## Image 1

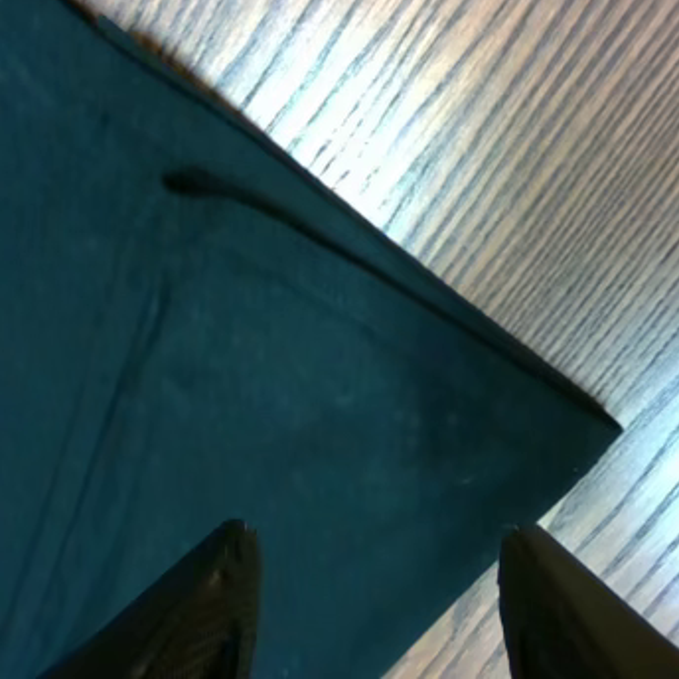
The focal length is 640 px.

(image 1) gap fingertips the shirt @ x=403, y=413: 109mm.
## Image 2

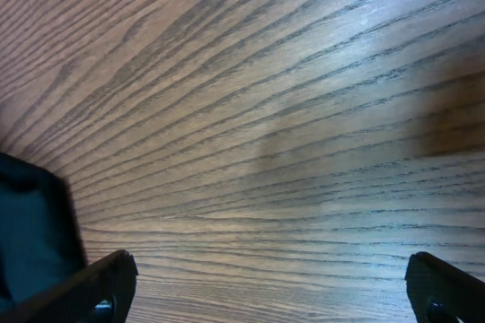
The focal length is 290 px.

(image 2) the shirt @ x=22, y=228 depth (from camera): 254mm.
